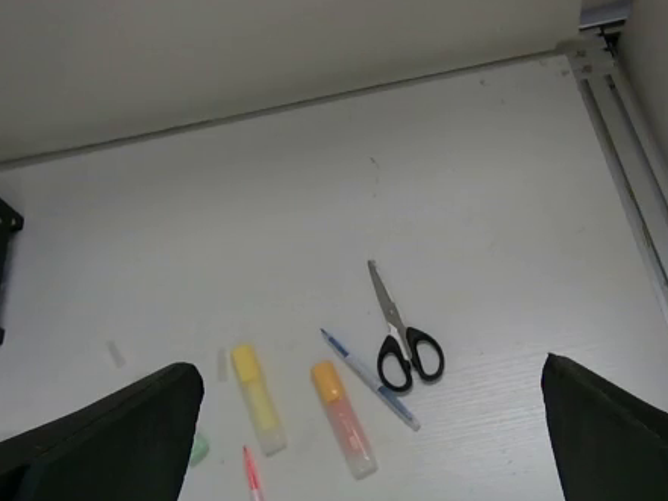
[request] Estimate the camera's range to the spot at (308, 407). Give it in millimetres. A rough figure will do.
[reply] 579 mm
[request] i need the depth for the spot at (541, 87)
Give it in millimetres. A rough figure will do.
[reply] 734 mm
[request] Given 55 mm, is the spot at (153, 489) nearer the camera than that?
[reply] no
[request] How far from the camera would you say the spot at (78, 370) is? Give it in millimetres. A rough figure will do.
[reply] 672 mm
